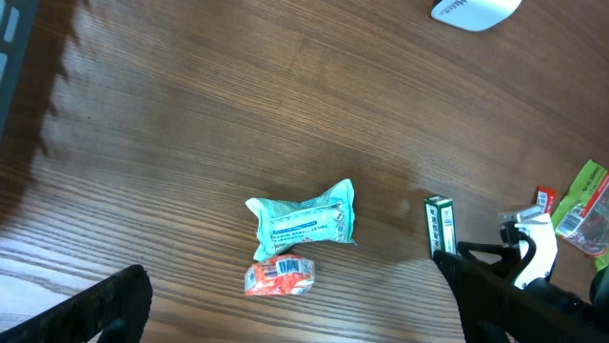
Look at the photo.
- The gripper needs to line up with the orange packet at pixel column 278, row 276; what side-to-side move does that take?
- 1.1 inches to the left
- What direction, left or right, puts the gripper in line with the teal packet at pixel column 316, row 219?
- Right
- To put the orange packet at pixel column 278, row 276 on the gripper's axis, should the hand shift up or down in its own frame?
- Down
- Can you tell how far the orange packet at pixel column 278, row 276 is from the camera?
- About 12.9 inches
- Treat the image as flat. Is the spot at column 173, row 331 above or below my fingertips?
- Below
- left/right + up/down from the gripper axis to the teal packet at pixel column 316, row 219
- 0.5 inches to the right and 4.8 inches down
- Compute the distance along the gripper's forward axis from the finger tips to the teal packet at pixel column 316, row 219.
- About 8.2 inches
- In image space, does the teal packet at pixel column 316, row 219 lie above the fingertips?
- Yes
